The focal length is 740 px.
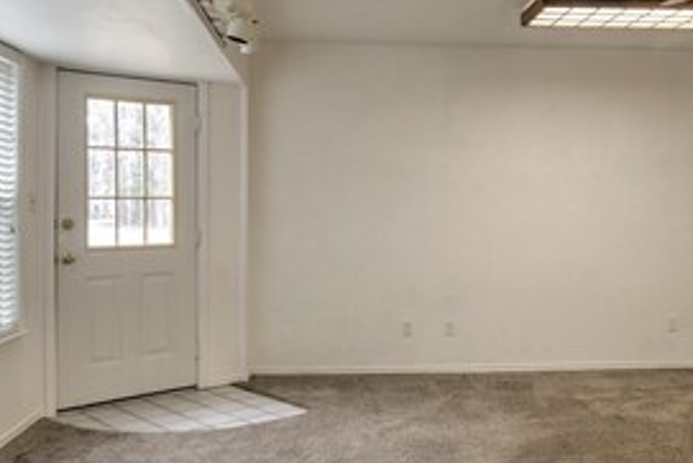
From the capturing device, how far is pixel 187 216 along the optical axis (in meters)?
5.28

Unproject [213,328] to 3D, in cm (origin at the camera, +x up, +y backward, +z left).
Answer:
(-68, -534, 91)

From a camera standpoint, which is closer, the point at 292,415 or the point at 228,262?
the point at 292,415

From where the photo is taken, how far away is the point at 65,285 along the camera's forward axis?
475 cm

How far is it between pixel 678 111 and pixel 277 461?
13.4 ft

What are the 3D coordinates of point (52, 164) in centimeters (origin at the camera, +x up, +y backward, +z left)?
(40, -465, 173)

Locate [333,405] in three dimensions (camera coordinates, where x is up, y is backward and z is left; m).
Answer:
(-1.10, -4.73, 0.06)

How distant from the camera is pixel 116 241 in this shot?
16.3 ft

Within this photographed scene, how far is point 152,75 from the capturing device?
498 cm

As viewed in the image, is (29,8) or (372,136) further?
(372,136)

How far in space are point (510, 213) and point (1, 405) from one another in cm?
358

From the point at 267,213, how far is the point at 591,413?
2.70 m

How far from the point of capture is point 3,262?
4168mm

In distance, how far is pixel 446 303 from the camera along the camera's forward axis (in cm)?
562

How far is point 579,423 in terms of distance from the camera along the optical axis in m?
4.23

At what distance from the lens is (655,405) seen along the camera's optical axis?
15.0 ft

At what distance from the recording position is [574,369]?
219 inches

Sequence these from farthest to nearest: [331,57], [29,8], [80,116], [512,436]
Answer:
[331,57], [80,116], [512,436], [29,8]

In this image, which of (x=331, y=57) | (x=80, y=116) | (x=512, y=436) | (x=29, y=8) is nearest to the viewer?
(x=29, y=8)

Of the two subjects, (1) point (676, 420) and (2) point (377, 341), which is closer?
(1) point (676, 420)

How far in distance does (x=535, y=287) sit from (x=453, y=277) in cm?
64

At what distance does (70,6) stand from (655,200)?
14.3 ft

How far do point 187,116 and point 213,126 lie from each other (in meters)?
0.19
